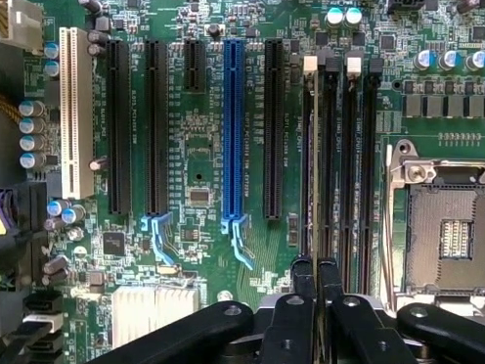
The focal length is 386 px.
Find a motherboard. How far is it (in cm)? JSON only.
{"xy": [204, 162], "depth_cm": 20.3}
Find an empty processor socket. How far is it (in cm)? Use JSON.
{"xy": [457, 234], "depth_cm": 19.8}
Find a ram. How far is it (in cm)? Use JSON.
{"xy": [317, 171], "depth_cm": 19.7}
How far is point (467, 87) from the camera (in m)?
0.194
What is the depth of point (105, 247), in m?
0.207
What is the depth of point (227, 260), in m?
0.206
